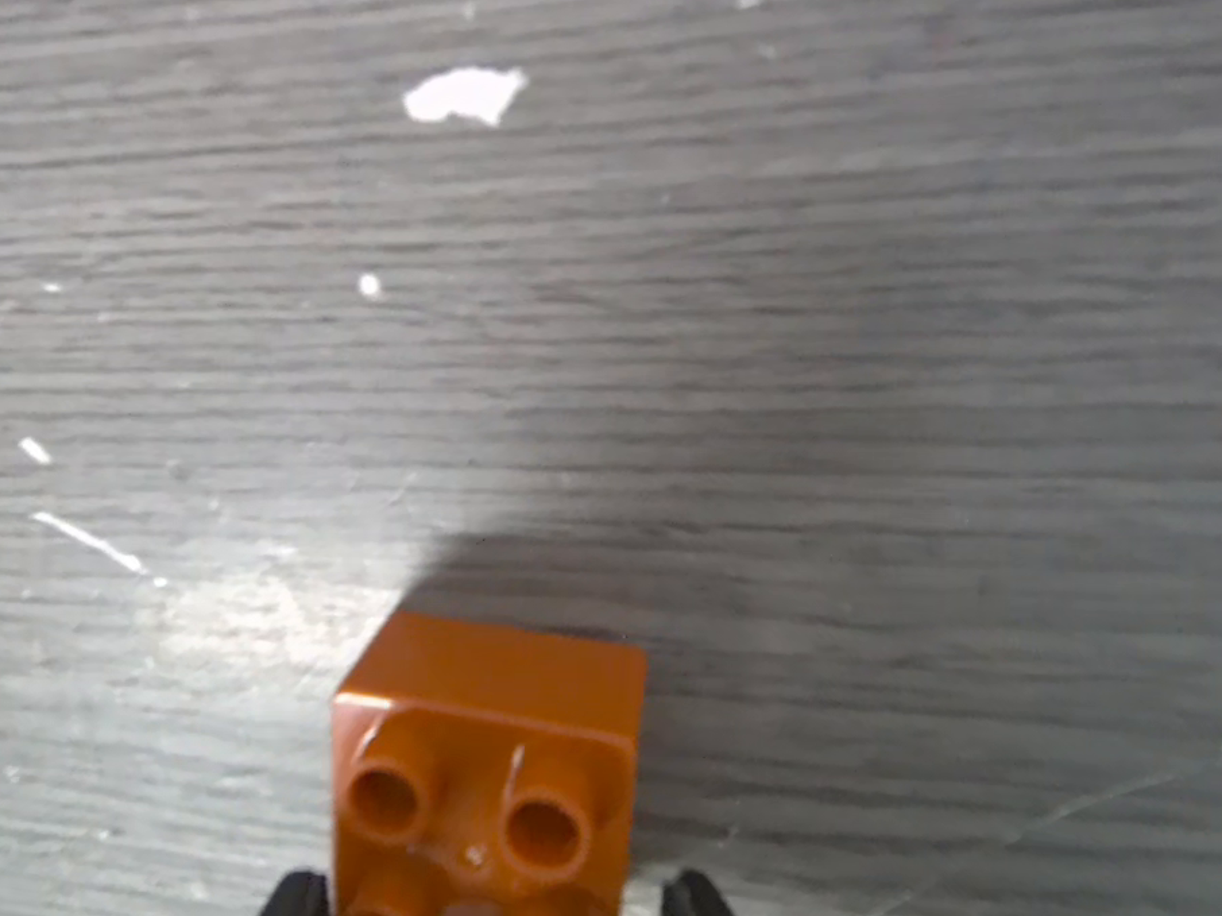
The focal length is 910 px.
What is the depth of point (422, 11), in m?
0.10
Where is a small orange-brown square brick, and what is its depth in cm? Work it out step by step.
Position in the image: (480, 718)
Edges: (335, 800), (629, 838)
Size in pixels = sqrt((629 - 335)**2 + (838 - 800)**2) = 296 px
Real size ~ 2.9 cm
Distance from the camera = focal length * real size / size in pixels = 910 * 2.9 / 296 = 8.9 cm
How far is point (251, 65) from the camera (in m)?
0.10
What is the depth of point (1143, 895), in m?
0.10
